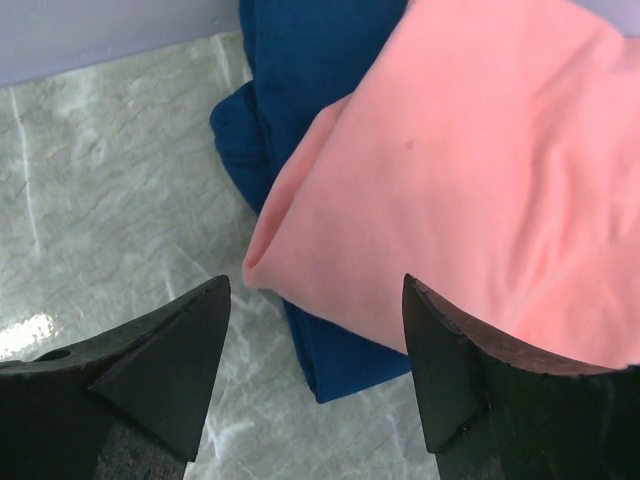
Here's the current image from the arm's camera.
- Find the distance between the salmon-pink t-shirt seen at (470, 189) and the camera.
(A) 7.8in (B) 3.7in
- (A) 7.8in
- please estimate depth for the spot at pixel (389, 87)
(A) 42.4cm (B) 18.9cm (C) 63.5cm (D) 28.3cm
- (B) 18.9cm
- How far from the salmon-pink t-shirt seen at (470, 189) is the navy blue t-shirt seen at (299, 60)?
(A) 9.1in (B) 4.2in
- (B) 4.2in
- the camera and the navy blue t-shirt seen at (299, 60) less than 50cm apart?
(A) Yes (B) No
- (A) Yes
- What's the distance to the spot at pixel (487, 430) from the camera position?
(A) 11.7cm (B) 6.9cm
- (B) 6.9cm
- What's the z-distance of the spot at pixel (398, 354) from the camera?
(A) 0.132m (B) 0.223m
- (B) 0.223m
